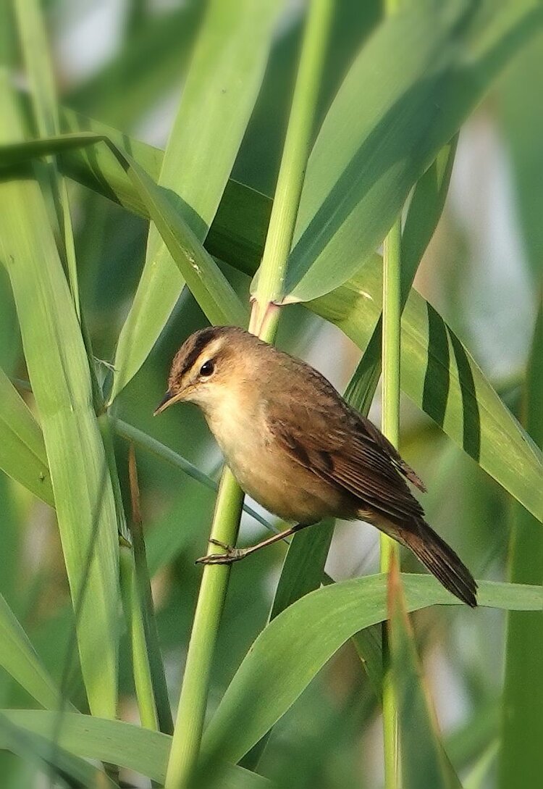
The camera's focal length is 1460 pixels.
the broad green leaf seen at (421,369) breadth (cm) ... 2.3
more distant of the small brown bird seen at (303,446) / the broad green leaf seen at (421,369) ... small brown bird
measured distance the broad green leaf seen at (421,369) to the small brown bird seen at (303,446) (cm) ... 8.4
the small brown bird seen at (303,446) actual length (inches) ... 5.2
